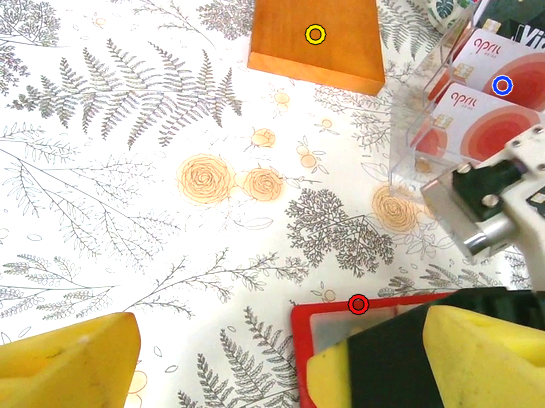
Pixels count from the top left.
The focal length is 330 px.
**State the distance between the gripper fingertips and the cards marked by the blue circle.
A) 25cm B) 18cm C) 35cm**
A

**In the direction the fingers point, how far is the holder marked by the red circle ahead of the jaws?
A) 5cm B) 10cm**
B

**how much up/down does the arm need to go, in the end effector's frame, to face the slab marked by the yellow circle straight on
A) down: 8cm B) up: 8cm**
B

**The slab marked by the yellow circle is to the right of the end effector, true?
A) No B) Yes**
B

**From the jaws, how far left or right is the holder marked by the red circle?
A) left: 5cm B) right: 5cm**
B

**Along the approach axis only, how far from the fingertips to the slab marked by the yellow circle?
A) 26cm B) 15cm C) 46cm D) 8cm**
A

